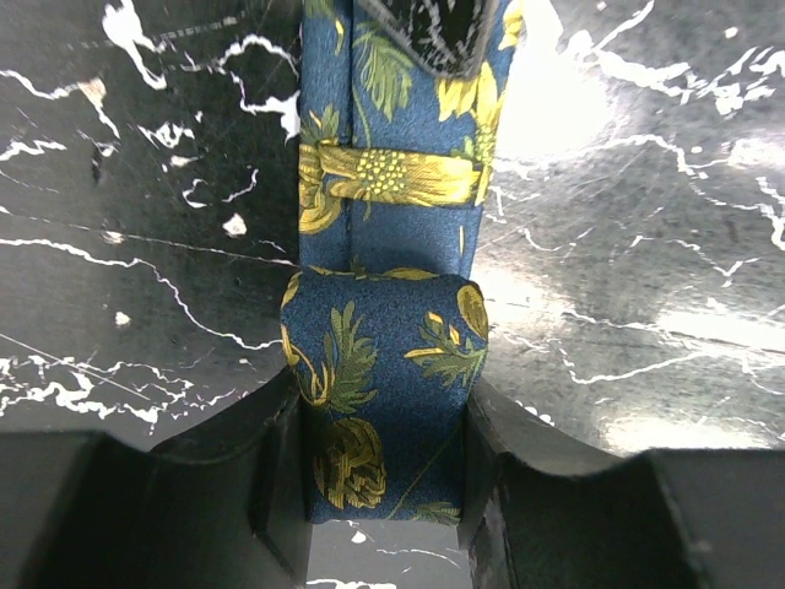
Is the separation between the fabric at [399, 140] and the tool tip below 0.05 m? Write 1 for yes and 0 for no. -> 0
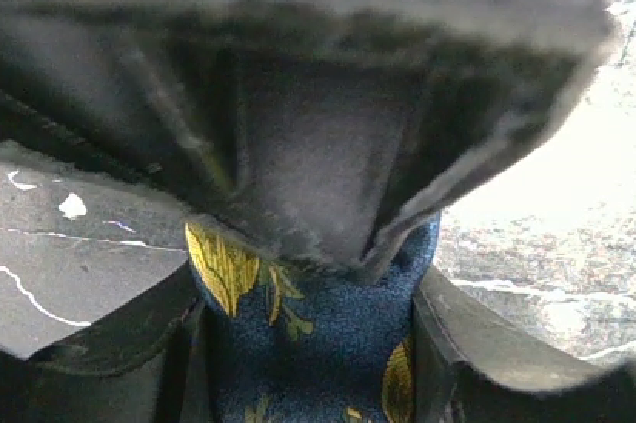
Is the separation between the fabric at [313, 368] and the tool tip below 0.02 m? Write 1 for yes and 0 for no. -> 0
